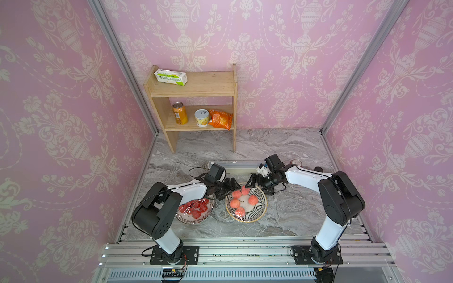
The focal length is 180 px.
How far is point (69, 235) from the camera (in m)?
0.609
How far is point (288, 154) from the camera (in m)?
1.096
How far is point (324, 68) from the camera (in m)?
0.920
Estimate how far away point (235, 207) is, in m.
0.843
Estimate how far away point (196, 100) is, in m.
1.073
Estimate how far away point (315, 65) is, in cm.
90.4
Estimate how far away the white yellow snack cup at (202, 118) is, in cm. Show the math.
Actual size ≈ 9.9 cm
Endpoints: (202, 108), (202, 127)
Size in the image = 127 - 108 = 19 px
Distance from the camera = focal length × actual size / size in the image = 180 × 9.9 / 19 = 93.8 cm
